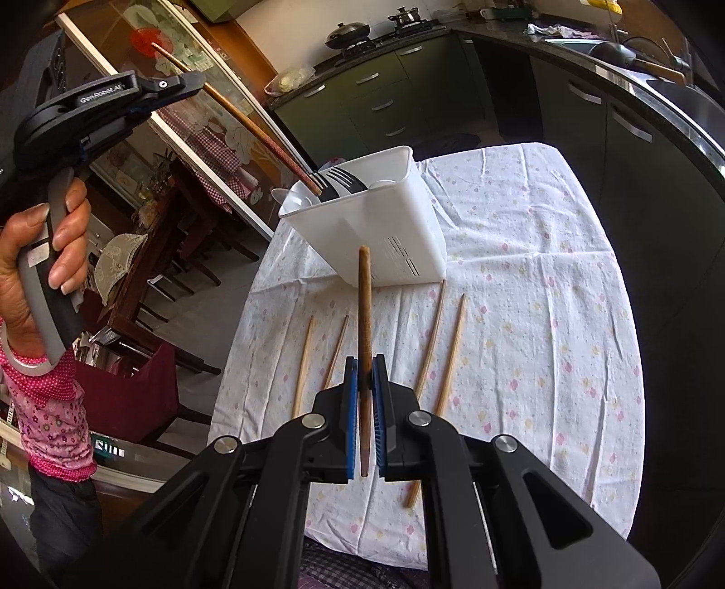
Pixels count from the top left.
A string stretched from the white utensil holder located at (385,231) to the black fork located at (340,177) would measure 8 centimeters.
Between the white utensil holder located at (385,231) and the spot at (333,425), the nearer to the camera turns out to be the spot at (333,425).
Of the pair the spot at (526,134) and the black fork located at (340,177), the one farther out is the spot at (526,134).
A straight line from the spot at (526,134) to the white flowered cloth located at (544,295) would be 117 centimeters long.
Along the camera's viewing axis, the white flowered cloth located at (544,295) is 26 centimeters out.
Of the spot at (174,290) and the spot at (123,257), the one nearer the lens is the spot at (123,257).
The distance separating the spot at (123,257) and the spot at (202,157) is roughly 100 centimeters.
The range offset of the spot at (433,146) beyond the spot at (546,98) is 111 centimeters.
